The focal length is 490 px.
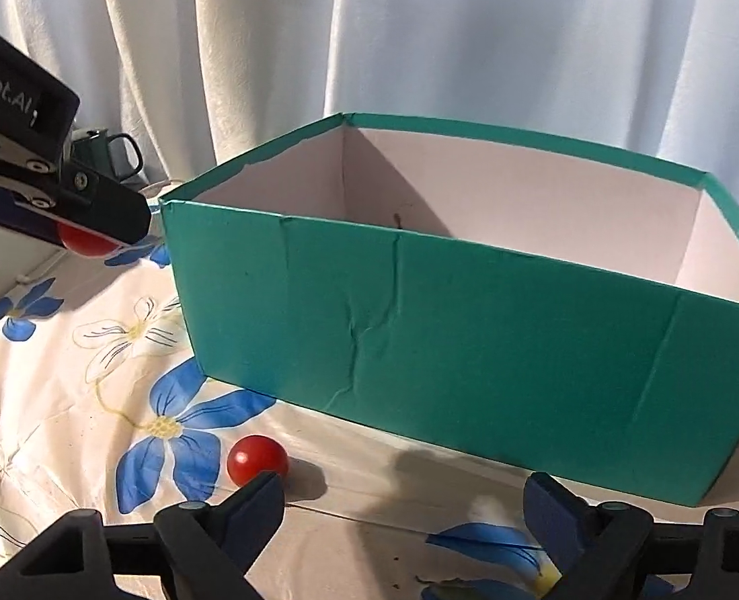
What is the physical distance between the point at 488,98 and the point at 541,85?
55mm

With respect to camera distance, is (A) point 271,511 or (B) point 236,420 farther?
(B) point 236,420

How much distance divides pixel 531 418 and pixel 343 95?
14.83 inches

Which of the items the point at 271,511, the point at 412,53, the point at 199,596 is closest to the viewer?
the point at 199,596

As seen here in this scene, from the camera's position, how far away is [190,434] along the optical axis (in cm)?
24.3

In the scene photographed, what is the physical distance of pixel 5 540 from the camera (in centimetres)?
17.7

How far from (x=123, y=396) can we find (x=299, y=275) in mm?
145

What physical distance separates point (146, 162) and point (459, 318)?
0.557m

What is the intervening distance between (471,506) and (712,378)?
0.116m

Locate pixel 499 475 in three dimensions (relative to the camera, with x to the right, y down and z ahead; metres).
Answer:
(0.059, 0.080, 0.214)

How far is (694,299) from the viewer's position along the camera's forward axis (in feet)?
0.480

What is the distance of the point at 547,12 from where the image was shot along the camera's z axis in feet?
1.304

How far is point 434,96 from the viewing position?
46.3 centimetres

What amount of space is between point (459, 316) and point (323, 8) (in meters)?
0.389

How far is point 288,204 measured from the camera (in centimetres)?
34.4

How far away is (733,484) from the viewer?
195 millimetres

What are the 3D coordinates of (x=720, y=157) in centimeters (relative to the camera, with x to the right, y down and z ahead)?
(35.4, -16.0, 41.0)

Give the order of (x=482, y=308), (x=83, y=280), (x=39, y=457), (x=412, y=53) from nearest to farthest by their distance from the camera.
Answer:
(x=482, y=308), (x=39, y=457), (x=83, y=280), (x=412, y=53)

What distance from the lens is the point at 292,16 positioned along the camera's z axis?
44.1 cm

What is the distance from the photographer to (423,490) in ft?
0.689

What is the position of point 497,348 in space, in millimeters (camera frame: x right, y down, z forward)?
(49, 18, 189)

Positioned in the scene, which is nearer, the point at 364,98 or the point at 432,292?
the point at 432,292

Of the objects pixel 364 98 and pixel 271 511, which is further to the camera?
pixel 364 98
